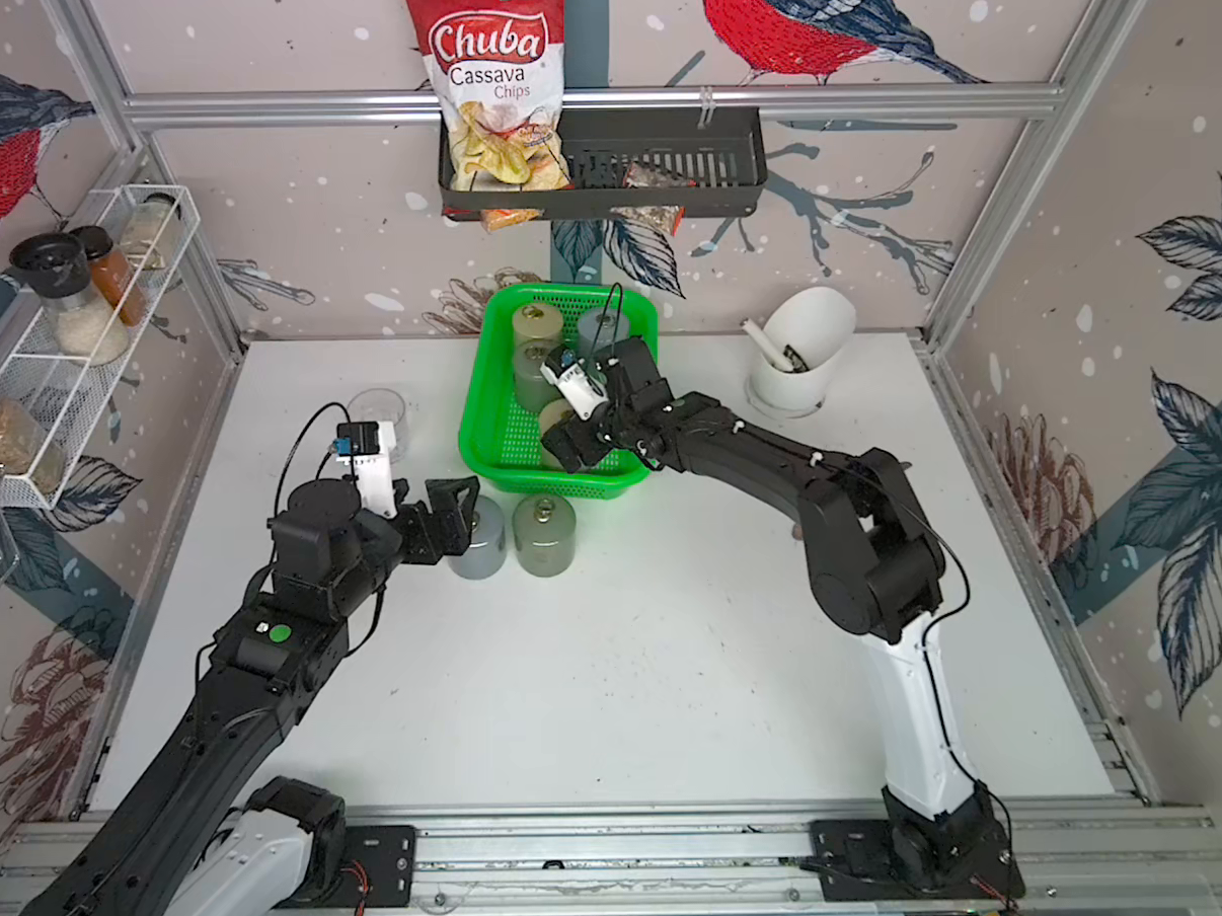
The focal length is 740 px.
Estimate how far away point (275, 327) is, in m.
1.254
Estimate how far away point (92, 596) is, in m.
0.900
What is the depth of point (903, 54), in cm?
93.9
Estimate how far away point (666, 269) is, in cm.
120.6
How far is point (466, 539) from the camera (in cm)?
69.7
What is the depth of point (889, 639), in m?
0.585
